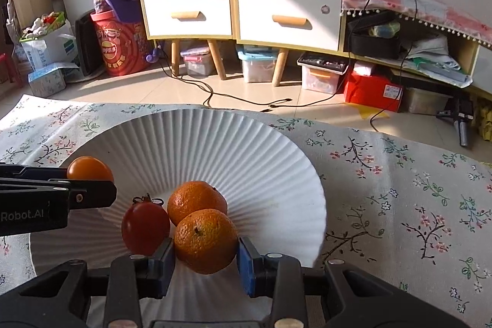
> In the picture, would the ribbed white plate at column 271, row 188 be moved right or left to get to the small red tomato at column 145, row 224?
left
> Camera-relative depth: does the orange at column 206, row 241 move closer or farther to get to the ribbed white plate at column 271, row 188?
farther
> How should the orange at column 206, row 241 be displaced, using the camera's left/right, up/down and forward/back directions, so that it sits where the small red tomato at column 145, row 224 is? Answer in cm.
left 3.8, up 0.0 and forward 4.5
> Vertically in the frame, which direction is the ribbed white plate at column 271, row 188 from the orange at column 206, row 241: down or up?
up
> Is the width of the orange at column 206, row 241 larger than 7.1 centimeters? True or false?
false
